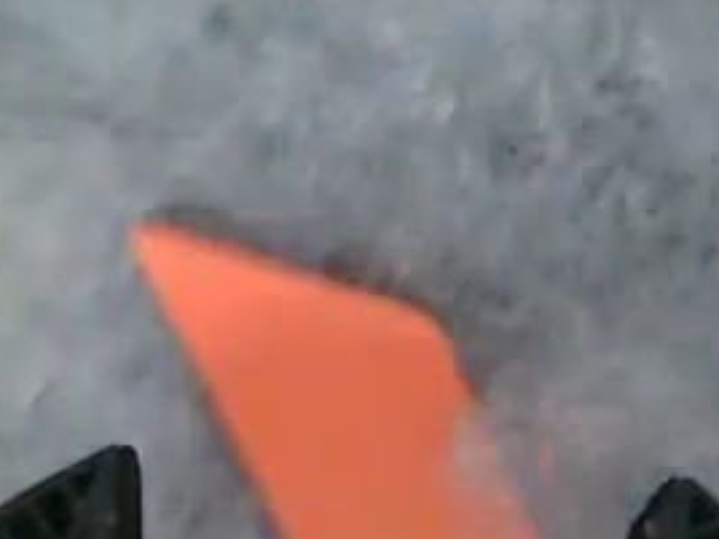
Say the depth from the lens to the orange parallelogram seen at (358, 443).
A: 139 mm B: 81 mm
A: 139 mm

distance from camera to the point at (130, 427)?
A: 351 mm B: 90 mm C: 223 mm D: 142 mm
D: 142 mm

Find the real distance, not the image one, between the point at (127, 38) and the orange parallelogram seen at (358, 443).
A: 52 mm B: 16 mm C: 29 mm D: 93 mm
A: 52 mm

